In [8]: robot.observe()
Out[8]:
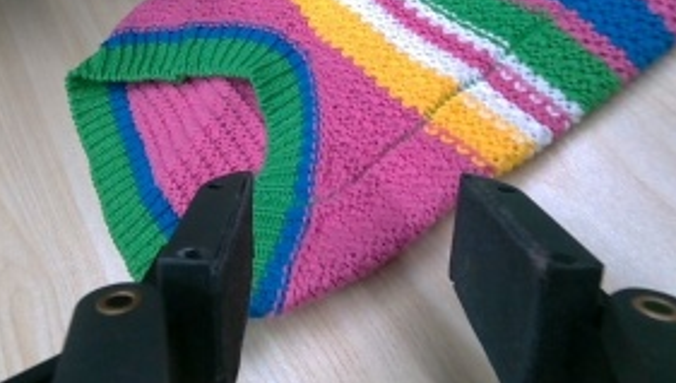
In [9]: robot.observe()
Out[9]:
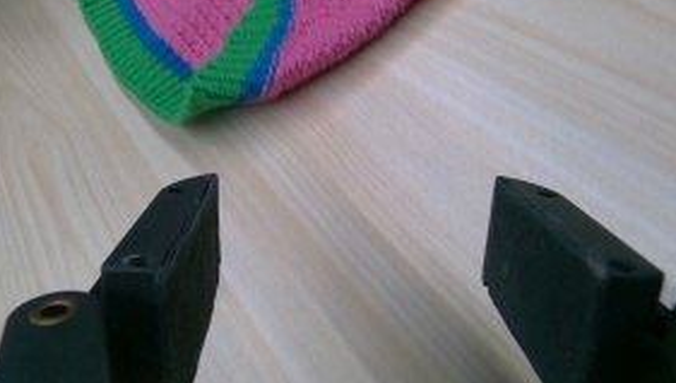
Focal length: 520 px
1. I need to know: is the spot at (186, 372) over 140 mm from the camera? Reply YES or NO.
NO
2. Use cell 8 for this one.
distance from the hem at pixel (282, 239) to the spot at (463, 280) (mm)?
61 mm
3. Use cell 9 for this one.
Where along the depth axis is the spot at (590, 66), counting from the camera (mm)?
152 mm
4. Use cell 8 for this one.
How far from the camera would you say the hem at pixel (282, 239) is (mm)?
151 mm
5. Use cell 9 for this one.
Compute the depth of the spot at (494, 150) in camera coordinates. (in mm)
148 mm
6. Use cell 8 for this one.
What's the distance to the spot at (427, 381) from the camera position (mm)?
137 mm
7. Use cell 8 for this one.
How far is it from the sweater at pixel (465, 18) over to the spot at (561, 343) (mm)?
121 mm
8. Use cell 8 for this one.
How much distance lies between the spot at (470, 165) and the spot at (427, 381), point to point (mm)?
59 mm
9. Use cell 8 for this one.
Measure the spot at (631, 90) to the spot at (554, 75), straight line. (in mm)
22 mm
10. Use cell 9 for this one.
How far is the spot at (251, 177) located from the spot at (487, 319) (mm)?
82 mm
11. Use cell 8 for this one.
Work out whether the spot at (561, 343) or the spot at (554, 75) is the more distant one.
the spot at (554, 75)
